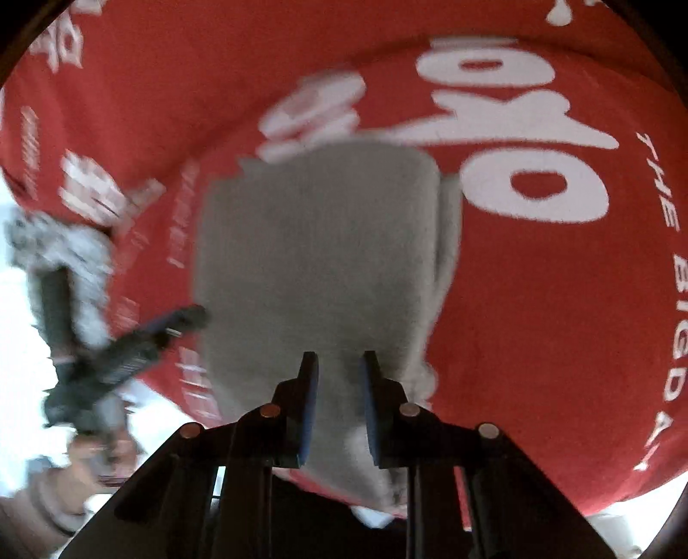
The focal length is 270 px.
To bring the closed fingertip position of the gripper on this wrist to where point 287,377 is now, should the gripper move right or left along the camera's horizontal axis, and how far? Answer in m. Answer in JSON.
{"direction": "left", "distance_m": 0.038}

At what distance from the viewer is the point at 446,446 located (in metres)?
0.06

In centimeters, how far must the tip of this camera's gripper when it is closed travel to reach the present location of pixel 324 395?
4.2

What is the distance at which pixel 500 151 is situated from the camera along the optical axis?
0.496 feet

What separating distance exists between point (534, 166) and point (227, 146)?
384mm

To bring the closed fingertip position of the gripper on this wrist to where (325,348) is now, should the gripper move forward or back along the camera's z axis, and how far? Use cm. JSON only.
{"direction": "forward", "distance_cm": 3.2}

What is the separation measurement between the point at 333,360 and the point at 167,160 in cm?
45.6

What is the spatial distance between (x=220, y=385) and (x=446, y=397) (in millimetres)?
188

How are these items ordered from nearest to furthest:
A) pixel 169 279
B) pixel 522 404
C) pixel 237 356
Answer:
pixel 522 404, pixel 237 356, pixel 169 279

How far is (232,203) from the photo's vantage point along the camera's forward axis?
0.23m

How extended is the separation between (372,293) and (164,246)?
0.47 m

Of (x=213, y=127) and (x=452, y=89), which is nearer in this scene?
(x=452, y=89)

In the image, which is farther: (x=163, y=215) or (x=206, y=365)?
(x=163, y=215)

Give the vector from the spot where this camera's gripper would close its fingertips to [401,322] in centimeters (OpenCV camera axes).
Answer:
(3.1, -2.0, 0.9)

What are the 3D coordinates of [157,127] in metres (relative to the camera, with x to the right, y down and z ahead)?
(-0.268, -0.242, 0.262)

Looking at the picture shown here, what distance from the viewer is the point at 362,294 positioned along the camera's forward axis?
149 mm

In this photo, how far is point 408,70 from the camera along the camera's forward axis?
190 mm

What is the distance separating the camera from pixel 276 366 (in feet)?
0.60

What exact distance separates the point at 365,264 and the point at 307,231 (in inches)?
2.00

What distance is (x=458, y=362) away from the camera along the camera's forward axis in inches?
6.52

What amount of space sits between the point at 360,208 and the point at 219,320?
151 millimetres

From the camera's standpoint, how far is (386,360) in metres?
0.14

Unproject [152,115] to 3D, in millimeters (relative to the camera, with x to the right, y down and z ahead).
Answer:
(-260, -245, 233)

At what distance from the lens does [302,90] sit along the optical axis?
0.843 feet

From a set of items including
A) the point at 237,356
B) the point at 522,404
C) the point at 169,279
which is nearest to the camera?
the point at 522,404

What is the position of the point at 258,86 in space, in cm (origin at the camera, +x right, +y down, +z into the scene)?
(-9.6, -24.2, 23.1)

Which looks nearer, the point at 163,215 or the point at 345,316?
the point at 345,316
